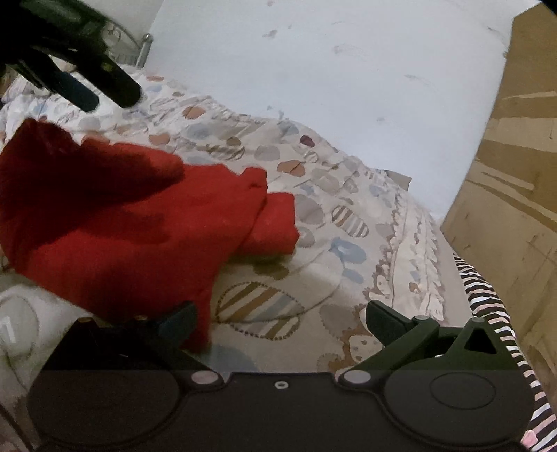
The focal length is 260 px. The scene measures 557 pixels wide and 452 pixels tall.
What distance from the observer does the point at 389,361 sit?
0.203 feet

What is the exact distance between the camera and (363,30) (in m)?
1.062

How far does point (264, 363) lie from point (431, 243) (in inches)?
19.76

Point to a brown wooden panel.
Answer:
(515, 181)

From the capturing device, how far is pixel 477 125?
1.091 metres

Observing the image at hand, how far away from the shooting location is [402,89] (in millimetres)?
1154

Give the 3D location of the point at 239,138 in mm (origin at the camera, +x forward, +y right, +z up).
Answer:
(584, -101, 243)

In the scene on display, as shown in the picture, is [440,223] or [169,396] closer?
[169,396]

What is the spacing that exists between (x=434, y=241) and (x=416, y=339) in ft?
1.866

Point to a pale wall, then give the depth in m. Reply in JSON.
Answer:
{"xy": [331, 87], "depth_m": 1.252}

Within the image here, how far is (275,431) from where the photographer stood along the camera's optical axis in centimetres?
3.8

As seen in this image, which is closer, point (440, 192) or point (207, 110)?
point (207, 110)

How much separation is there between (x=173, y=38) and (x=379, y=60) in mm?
1371

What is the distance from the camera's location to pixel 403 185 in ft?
3.746

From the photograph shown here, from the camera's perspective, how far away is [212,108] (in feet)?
1.990

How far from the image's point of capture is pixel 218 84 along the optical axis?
1.379 meters

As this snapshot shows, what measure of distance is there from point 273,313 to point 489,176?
1.345 meters

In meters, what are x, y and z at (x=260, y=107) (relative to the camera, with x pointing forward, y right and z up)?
(1.389, -0.127, 0.783)

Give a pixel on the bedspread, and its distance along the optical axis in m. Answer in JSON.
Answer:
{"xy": [313, 208], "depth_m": 0.451}

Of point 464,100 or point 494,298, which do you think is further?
point 464,100
